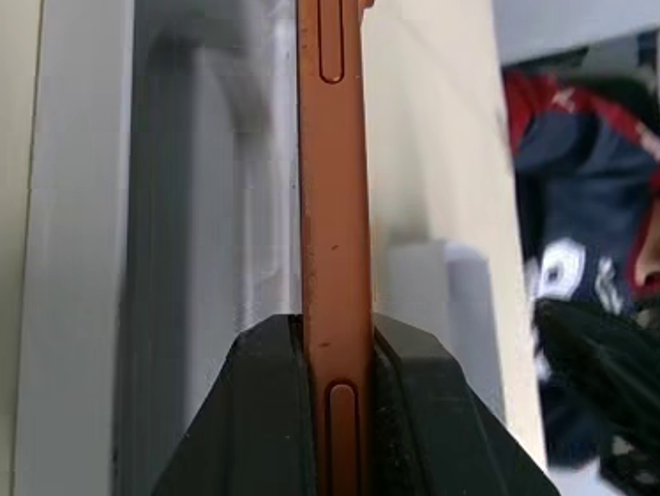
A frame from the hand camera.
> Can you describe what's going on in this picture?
Dark gripper fingers hold a slim copper-orange object, seen along its narrow edge, above a pale surface and a grey, tray-like area. On the right, out of focus, is someone in a dark blue top with red and white details.
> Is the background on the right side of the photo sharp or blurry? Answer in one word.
Blurry
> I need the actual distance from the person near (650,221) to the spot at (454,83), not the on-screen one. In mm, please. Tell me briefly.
My estimate is 614 mm.
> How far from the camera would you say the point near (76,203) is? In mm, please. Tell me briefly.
I'd say 119 mm.
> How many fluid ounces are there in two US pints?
Two US pints equal 32 US fluid ounces.
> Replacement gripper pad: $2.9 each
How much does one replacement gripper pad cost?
$2.9 each
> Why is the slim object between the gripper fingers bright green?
It isn't green; it's a copper-orange colour.
